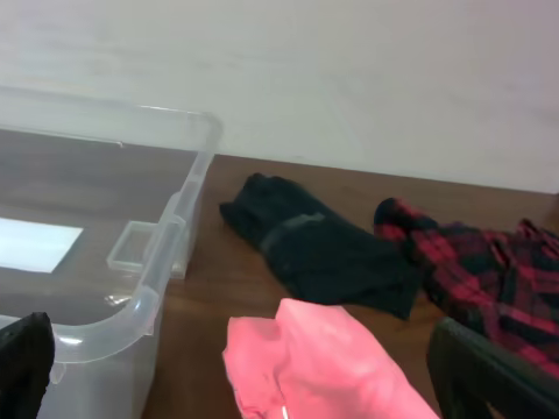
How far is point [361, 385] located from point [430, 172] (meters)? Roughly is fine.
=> about 0.48 meters
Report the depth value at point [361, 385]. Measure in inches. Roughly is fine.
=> about 10 inches
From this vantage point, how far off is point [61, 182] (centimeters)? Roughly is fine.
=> about 38 centimeters
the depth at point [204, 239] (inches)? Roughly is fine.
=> about 16 inches
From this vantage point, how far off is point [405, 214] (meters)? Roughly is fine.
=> about 0.45 meters
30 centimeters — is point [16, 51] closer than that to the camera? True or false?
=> false
